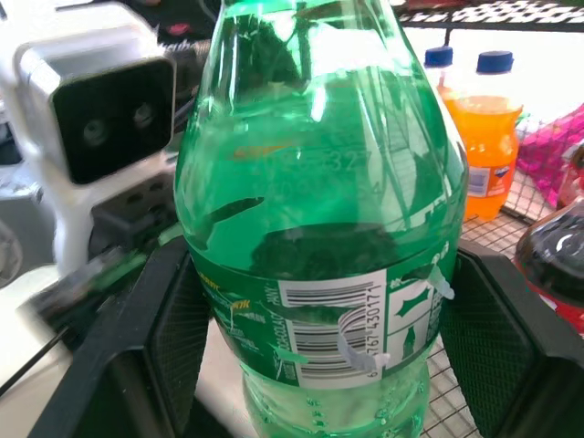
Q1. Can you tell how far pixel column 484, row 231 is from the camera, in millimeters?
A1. About 349 mm

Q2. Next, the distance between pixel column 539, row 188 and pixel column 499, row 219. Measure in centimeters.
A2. About 7.2 cm

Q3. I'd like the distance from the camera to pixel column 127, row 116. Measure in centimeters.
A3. About 11.4 cm

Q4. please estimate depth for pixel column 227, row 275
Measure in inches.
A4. About 2.5 in

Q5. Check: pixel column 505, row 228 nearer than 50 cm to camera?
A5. Yes

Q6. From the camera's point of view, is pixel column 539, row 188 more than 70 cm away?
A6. No

